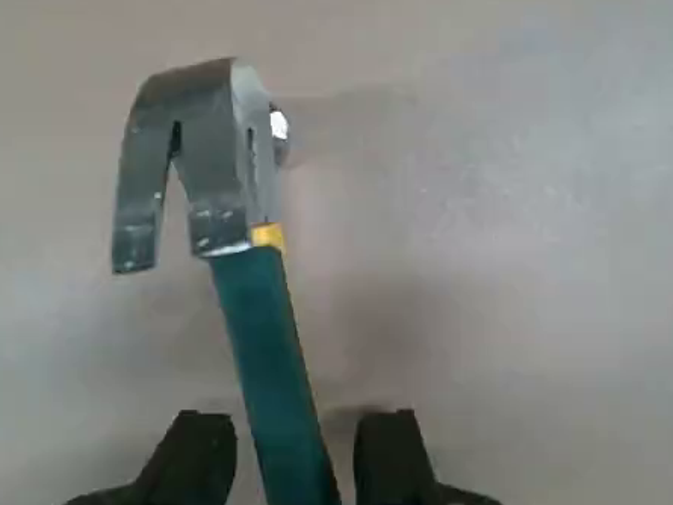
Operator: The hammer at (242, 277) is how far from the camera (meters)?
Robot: I'd say 0.126 m.
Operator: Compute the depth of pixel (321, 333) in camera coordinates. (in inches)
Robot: Around 7.4 in.
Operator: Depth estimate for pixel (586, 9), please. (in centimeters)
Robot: 18.3 cm or so.
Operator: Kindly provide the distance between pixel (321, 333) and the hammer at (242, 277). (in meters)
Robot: That's roughly 0.066 m.
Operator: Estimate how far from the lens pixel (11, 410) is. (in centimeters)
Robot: Depth: 19.5 cm.
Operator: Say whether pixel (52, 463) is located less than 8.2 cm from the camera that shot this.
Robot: no
